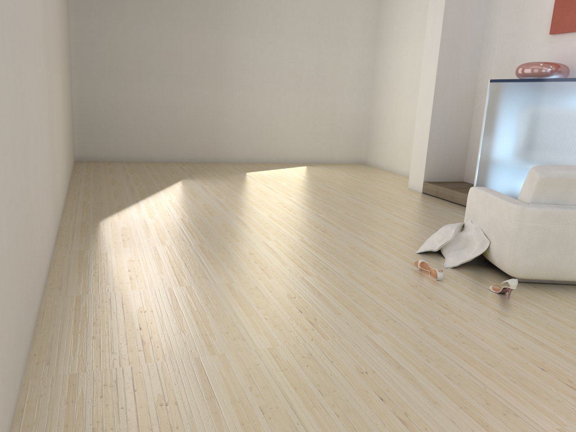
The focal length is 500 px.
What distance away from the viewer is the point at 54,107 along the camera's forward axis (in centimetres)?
419

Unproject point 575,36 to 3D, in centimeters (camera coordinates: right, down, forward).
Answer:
(321, -200, 557)

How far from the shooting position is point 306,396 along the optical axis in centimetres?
208

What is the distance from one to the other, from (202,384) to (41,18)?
8.83ft

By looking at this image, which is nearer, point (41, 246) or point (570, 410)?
point (570, 410)

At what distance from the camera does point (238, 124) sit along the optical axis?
9.02 meters

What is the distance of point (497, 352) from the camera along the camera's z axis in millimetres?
2556

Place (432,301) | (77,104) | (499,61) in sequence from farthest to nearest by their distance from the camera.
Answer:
(77,104)
(499,61)
(432,301)

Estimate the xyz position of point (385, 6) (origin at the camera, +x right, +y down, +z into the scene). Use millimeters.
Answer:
(1796, -3856, 9179)

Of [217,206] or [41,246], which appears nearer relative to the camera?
[41,246]

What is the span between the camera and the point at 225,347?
8.02 ft

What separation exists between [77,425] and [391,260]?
2702 mm

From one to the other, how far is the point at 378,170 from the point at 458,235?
530 centimetres

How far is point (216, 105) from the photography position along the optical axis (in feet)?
28.9

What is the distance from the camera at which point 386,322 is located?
9.28 feet

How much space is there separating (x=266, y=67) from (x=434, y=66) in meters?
3.29

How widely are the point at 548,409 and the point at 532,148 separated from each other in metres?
3.91

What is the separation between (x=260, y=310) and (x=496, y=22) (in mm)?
5705

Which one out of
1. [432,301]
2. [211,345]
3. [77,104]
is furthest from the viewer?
[77,104]

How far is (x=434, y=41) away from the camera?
6767 mm

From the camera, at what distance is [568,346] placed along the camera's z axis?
2.66m

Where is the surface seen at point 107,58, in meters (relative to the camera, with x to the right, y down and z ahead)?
(-2.90, -2.52, 8.01)
